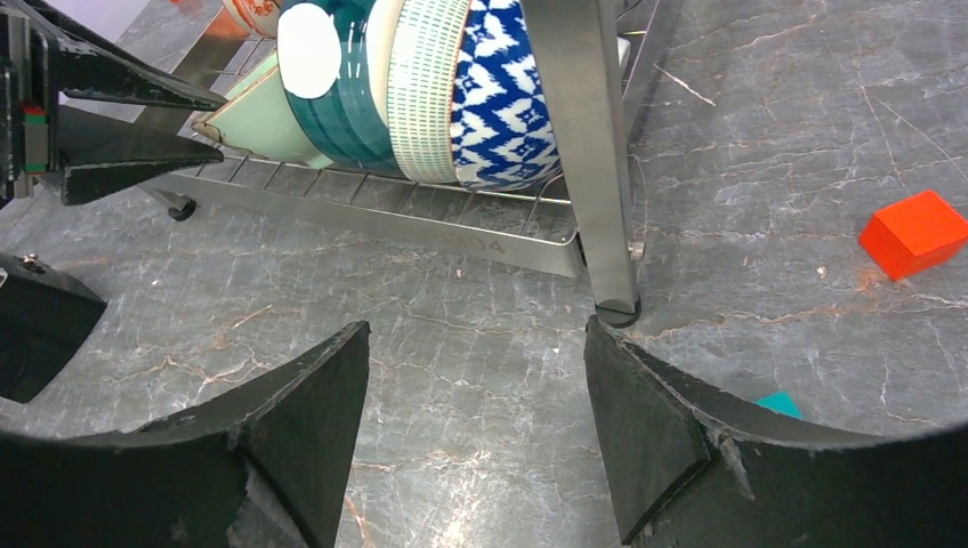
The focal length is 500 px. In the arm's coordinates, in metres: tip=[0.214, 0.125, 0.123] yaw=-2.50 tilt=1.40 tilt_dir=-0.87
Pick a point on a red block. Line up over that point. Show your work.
Red block: at (916, 233)
Going straight down, the gripper lands at: (554, 416)
Error right in the picture: about 0.164 m
Error up in the picture: about 0.057 m
Picture right, in the arm's axes = (cos(yaw), sin(yaw)) = (cos(-2.50), sin(-2.50)) = (-0.801, -0.598)
Picture up, in the arm's axes = (-sin(yaw), cos(yaw)) = (0.598, -0.801)
Move = error right * picture right + error up * picture up = 0.164 * (-0.801, -0.598) + 0.057 * (0.598, -0.801) = (-0.097, -0.144) m
Goal = tip + move = (0.214, 0.125) + (-0.097, -0.144) = (0.117, -0.019) m
Length of the move = sqrt((-0.097)^2 + (-0.144)^2) = 0.174 m
Already lined up (within 0.02 m)? 0.174 >= 0.02, so no
